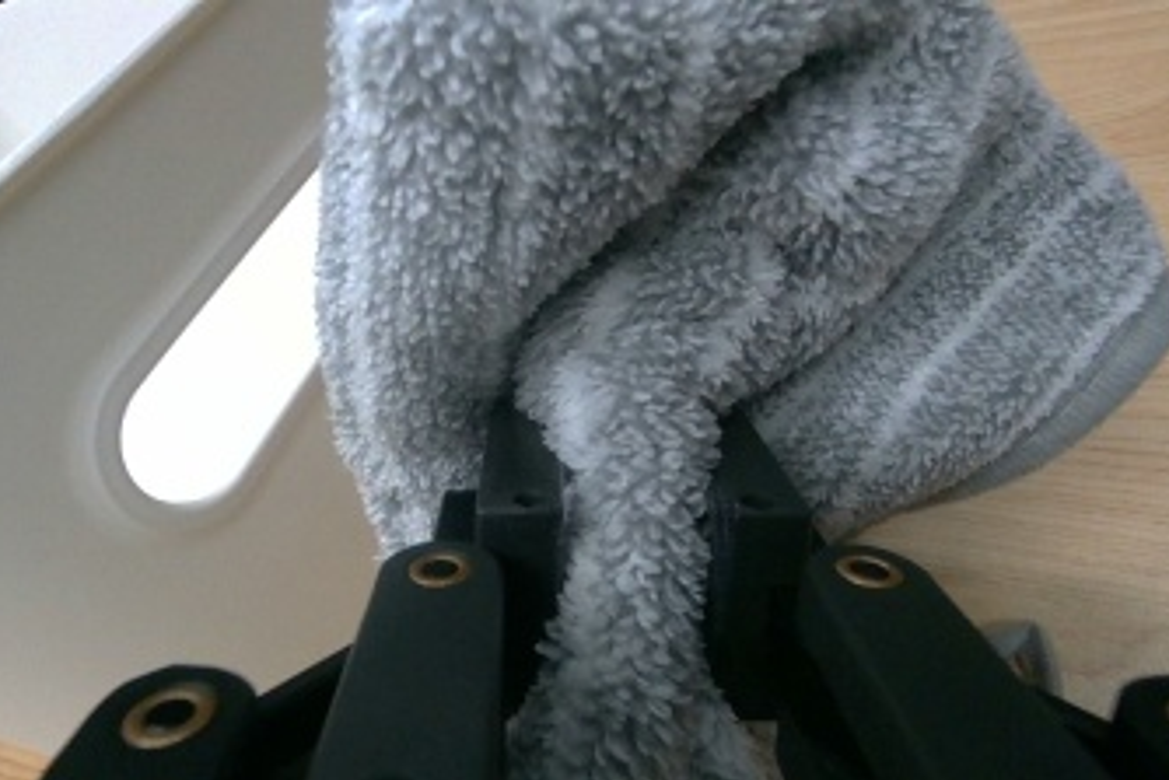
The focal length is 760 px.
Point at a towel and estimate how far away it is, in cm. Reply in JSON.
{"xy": [701, 211], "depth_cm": 8.6}
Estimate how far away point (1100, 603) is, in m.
0.15
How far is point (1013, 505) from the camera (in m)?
0.17
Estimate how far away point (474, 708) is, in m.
0.06
